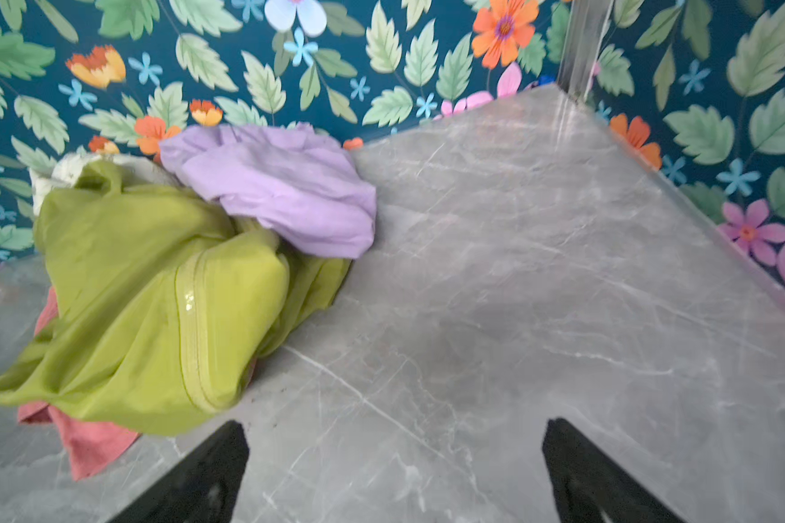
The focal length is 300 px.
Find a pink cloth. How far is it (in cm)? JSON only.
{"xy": [95, 443], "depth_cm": 27.5}
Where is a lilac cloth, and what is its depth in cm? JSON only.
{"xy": [279, 175], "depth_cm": 27.9}
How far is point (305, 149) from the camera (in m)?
0.379
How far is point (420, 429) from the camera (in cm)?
23.2
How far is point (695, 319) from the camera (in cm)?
23.1
